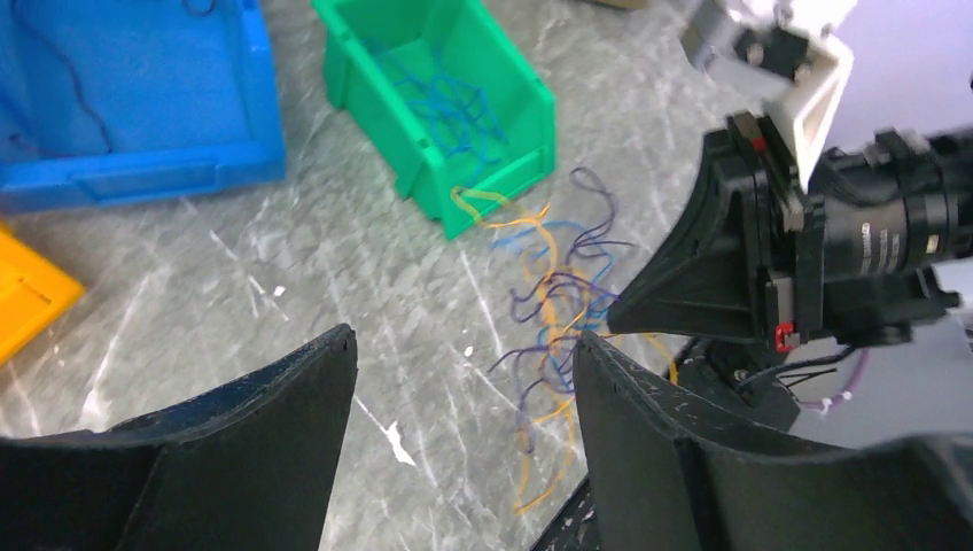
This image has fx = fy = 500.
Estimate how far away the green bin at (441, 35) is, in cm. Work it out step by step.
Physical size ≈ 12.9 cm
Edges: (366, 134), (503, 33)
Size in pixels = √((503 − 366)² + (134 − 33)²) = 170 px
Depth = focal length × physical size ÷ size in pixels = 500 × 12.9 ÷ 170 = 37.9 cm
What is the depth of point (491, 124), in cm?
43.3
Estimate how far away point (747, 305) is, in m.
0.24
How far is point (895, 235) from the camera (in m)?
0.20
